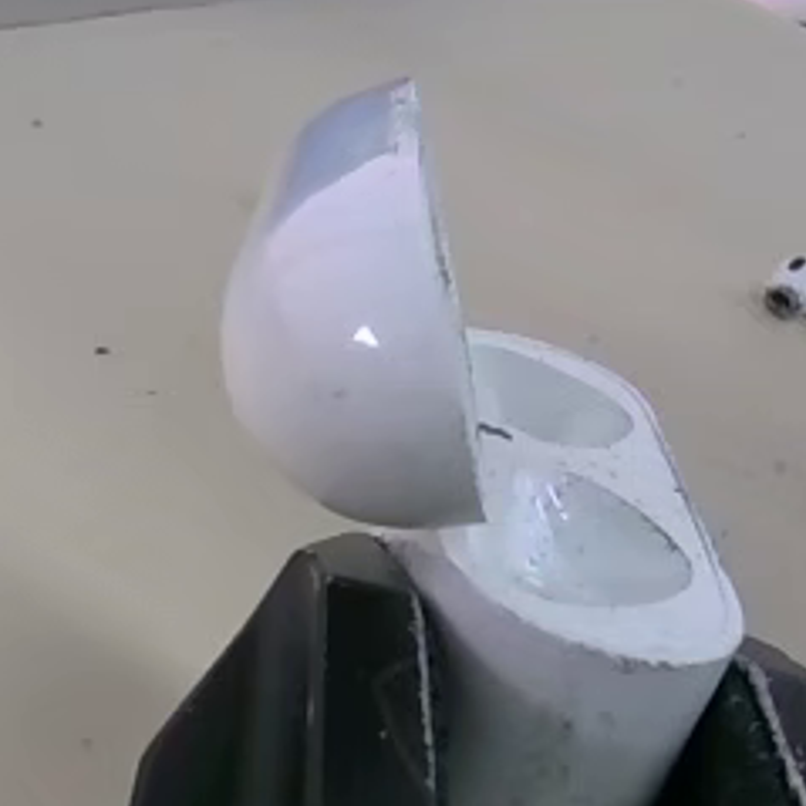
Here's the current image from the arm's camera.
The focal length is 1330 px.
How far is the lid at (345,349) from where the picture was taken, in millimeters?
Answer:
About 66 millimeters from the camera.
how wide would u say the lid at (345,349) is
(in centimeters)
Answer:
Somewhere near 1.2 centimeters.
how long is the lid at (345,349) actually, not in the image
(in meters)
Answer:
I make the lid at (345,349) about 0.023 meters.
